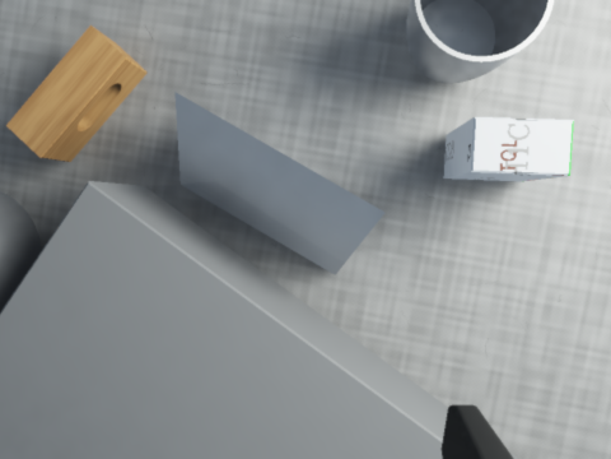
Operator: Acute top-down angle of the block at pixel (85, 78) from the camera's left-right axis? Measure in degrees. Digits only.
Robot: 47
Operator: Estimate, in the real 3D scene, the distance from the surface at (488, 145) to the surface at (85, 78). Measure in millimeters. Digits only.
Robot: 177
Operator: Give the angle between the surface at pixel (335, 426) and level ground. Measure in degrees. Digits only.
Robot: 0
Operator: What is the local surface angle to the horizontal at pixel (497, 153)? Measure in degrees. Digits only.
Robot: 0
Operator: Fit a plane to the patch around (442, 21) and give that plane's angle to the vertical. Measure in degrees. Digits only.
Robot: 90
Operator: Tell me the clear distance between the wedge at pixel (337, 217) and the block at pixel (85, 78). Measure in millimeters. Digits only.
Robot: 42
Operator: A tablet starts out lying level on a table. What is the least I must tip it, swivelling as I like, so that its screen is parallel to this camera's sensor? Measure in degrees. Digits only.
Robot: 4
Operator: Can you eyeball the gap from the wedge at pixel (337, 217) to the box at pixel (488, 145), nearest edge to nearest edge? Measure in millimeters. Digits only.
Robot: 37
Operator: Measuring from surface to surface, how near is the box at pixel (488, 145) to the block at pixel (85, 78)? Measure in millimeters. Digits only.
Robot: 150
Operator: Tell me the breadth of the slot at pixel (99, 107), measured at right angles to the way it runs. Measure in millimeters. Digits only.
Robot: 14
